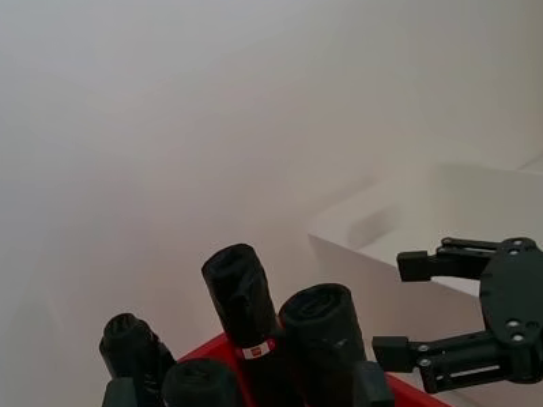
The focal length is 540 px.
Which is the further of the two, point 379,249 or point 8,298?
point 379,249

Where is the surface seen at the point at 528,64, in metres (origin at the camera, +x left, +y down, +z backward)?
(-0.370, -0.201, -0.811)

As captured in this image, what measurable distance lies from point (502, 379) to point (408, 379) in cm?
23.3

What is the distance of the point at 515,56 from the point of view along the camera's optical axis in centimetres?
79.0

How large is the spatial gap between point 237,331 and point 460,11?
1.756 feet

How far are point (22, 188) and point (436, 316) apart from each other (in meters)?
0.36

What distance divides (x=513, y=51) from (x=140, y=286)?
61.3 centimetres

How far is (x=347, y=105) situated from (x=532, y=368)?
0.43 m

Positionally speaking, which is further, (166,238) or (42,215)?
(166,238)

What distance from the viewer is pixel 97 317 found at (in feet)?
1.67

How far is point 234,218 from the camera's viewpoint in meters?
0.58

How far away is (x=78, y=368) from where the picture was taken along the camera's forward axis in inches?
19.92

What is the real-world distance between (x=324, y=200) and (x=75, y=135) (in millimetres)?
301

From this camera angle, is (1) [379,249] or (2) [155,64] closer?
(2) [155,64]

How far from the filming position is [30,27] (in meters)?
0.44

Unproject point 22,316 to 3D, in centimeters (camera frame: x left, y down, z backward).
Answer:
(22.7, 10.3, -46.9)

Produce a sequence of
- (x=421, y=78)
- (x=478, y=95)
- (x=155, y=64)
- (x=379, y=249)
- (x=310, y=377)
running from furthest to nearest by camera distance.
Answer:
(x=478, y=95)
(x=421, y=78)
(x=379, y=249)
(x=155, y=64)
(x=310, y=377)

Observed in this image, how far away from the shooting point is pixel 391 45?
2.169ft

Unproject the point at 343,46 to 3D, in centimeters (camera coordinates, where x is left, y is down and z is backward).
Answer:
(-8.1, -17.8, -62.3)

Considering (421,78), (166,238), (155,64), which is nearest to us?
(155,64)

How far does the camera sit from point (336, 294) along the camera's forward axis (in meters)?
0.33

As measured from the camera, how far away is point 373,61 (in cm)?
65.0

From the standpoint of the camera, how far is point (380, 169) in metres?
0.69
